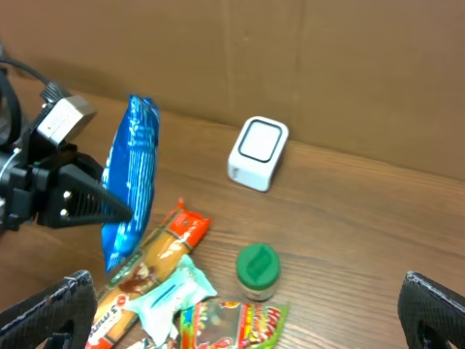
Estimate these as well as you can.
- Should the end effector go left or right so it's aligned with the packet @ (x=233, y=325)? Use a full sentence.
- The packet @ (x=233, y=325) is positioned to the gripper's left.
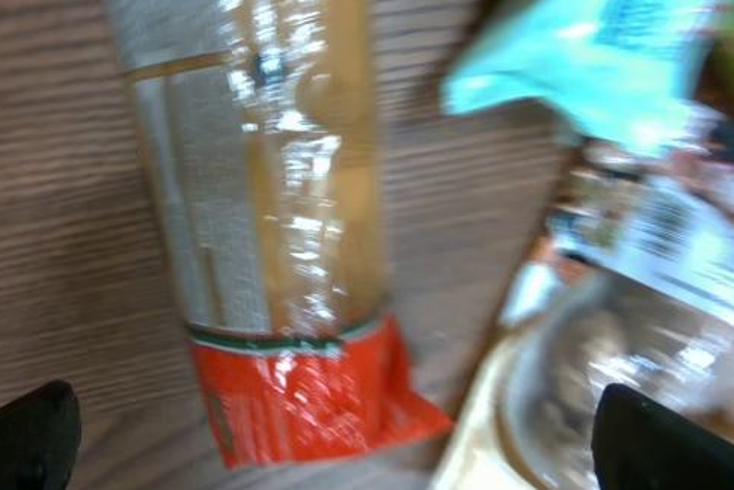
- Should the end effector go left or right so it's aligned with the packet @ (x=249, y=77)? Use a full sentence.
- The packet @ (x=249, y=77) is positioned to the gripper's left.
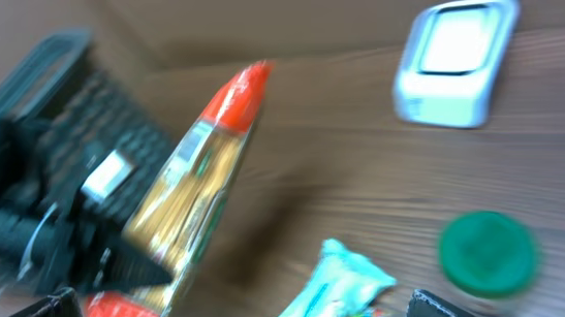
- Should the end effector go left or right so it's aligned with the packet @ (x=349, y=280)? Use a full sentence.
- The packet @ (x=349, y=280) is positioned to the gripper's right.
